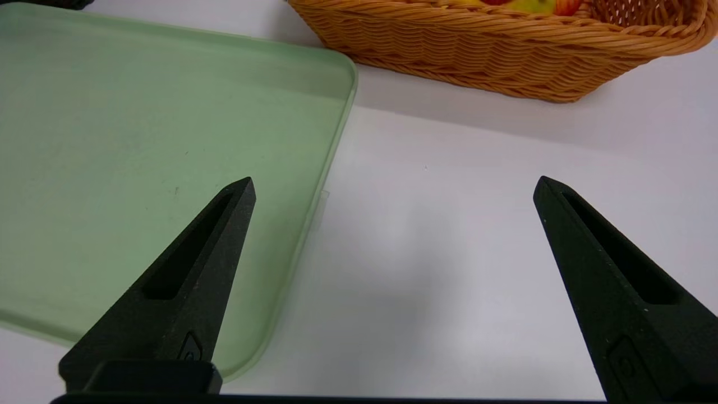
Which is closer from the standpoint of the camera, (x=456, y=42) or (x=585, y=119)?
(x=456, y=42)

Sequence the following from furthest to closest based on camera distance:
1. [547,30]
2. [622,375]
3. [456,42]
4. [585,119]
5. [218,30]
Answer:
[218,30], [585,119], [456,42], [547,30], [622,375]

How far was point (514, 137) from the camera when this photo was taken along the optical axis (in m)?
0.28

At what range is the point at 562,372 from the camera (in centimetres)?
20.7

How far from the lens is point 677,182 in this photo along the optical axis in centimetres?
26.2

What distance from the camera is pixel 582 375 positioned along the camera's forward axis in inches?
8.09

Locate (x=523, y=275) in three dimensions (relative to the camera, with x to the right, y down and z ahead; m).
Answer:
(0.104, 0.046, 0.234)

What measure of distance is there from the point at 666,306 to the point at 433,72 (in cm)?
27.1

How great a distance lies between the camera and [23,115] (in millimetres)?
308

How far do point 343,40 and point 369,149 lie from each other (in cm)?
9.4

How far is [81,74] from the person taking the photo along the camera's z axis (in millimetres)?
328

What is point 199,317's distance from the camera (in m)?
0.08

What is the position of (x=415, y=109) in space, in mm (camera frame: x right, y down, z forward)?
(45, -78, 300)

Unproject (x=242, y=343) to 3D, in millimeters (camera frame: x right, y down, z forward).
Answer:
(-72, 84, 219)

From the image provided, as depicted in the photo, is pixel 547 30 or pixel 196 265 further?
pixel 547 30

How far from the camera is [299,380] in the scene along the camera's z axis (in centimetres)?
21.0

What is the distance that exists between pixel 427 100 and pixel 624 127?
157mm

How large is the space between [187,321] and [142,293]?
0.036 feet

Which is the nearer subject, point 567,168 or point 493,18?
point 493,18

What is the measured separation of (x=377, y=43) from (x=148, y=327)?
0.27 m

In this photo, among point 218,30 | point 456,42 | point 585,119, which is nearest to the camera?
point 456,42

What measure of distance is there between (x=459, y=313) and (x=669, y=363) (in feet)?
0.55

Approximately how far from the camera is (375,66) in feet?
1.05
